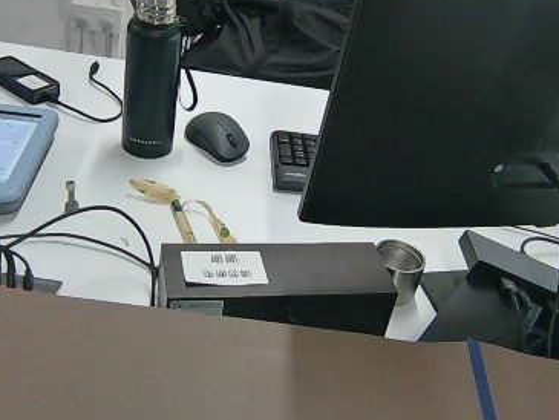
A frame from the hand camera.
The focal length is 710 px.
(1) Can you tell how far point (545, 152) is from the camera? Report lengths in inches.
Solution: Around 25.8 inches
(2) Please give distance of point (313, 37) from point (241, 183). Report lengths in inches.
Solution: Around 21.3 inches
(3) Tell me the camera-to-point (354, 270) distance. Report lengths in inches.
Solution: Around 28.3 inches
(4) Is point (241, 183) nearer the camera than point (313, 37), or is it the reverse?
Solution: Point (241, 183)
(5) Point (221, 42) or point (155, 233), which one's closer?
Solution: Point (155, 233)
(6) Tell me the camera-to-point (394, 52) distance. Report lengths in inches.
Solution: Around 21.8 inches
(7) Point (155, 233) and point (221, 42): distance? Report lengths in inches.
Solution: Around 29.1 inches
